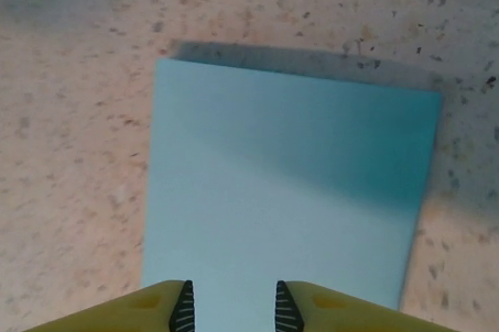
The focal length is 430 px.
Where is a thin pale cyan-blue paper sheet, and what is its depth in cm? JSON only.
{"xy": [286, 176], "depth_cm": 14.5}
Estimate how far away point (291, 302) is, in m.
0.077
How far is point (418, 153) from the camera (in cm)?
12.6
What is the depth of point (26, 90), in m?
0.200
